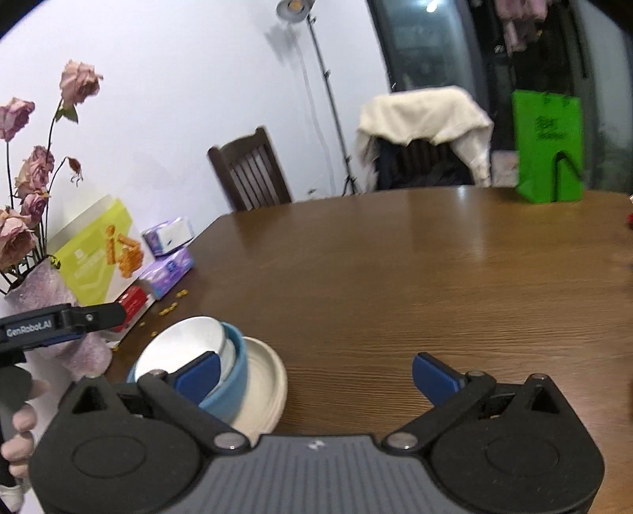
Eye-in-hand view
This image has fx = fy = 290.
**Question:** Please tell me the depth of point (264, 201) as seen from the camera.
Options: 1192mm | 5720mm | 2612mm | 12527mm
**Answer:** 1192mm

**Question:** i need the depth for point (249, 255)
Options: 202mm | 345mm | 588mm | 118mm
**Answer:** 588mm

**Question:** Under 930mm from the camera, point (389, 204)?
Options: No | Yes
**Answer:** Yes

